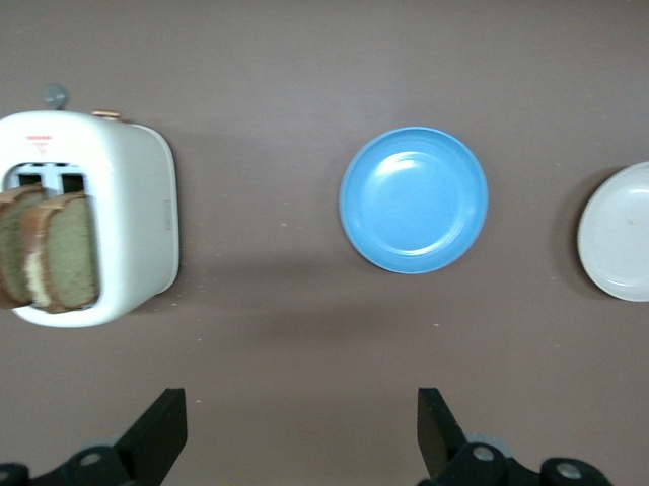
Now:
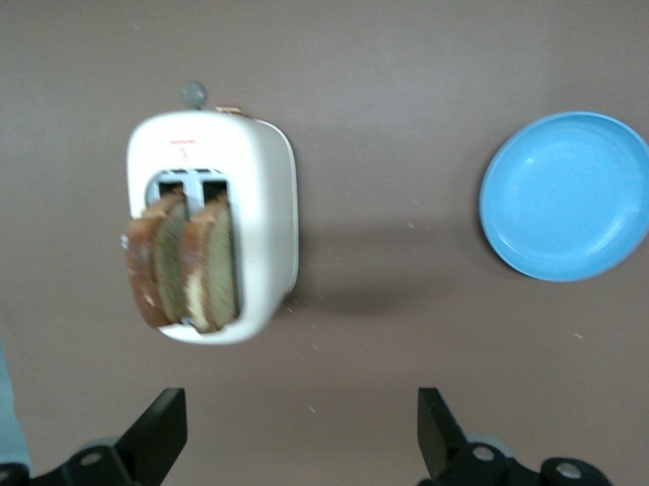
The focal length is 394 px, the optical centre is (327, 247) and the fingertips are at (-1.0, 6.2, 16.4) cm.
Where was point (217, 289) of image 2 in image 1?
[64, 271]
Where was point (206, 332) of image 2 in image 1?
[53, 311]
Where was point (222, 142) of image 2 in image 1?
[77, 139]
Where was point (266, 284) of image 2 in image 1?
[125, 271]
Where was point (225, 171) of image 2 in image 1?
[82, 166]
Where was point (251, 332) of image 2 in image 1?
[110, 315]
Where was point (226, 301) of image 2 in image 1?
[79, 284]
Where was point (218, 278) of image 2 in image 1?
[67, 262]
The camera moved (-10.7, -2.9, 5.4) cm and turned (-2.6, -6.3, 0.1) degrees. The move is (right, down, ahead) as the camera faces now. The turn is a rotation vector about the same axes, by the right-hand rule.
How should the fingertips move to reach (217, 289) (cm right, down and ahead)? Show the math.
In image 1: (64, 271)
Lens distortion: small
With the camera's turn undone = (64, 271) rotated by (2.6, 6.3, -0.1) degrees = (123, 253)
Shift in x = 123 - 217 = -94 px
Pixels from centre = 123 - 327 = -204 px
Depth = (focal length * move right - pixels from centre * move ahead) / shift = (394 * (-10.7) - (-204) * 5.4) / (-94) = (-4215.8 - (-1101.6)) / (-94) = -3114.2 / (-94) = 33.1 cm
Right of the camera = (x - centre x) * depth / focal length = (217 - 327) * 33.1 / 394 = -9.2 cm
Down from the camera = (y - centre y) * depth / focal length = (289 - 247) * 33.1 / 394 = 3.5 cm
From the fingertips = (right, down, depth) - fingertips = (-9.2, 3.5, 33.1) - (-1.0, 6.2, 16.4) = (-8.2, -2.7, 16.7) cm
Between the fingers? no
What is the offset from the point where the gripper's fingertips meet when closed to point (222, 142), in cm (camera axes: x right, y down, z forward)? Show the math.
In image 1: (77, 139)
Lens distortion: small
With the camera's turn undone = (77, 139) rotated by (2.6, 6.3, -0.1) degrees = (131, 127)
Shift in x = 131 - 222 = -91 px
Pixels from centre = 131 - 327 = -196 px
Depth = (focal length * move right - pixels from centre * move ahead) / shift = (394 * (-10.7) - (-196) * 5.4) / (-91) = (-4215.8 - (-1058.4)) / (-91) = -3157.4 / (-91) = 34.7 cm
Right of the camera = (x - centre x) * depth / focal length = (222 - 327) * 34.7 / 394 = -9.2 cm
Down from the camera = (y - centre y) * depth / focal length = (142 - 247) * 34.7 / 394 = -9.2 cm
From the fingertips = (right, down, depth) - fingertips = (-9.2, -9.2, 34.7) - (-1.0, 6.2, 16.4) = (-8.2, -15.4, 18.3) cm
Between the fingers? no
